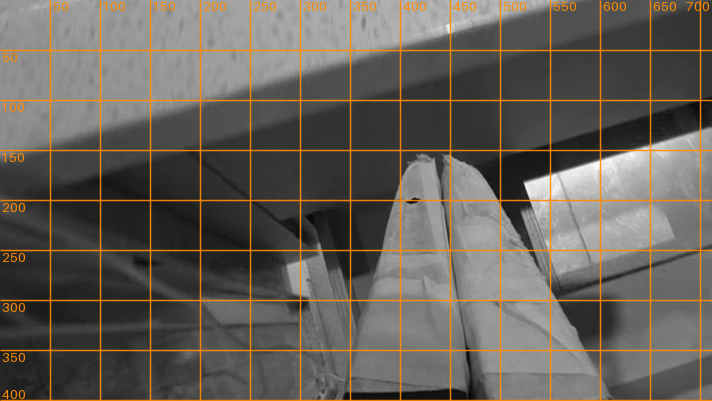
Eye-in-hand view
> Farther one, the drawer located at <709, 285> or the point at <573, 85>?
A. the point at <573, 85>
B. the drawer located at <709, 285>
B. the drawer located at <709, 285>
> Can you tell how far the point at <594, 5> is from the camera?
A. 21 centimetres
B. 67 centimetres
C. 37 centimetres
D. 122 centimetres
A. 21 centimetres
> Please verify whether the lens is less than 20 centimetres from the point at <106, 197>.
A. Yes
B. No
B. No
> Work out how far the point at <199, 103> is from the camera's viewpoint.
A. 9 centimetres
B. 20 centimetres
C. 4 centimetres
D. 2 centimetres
B. 20 centimetres
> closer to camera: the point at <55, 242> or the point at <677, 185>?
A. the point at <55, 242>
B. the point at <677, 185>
A. the point at <55, 242>
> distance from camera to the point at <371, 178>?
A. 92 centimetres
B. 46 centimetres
B. 46 centimetres
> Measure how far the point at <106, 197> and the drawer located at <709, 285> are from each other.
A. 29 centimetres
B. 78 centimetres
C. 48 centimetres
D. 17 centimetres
B. 78 centimetres
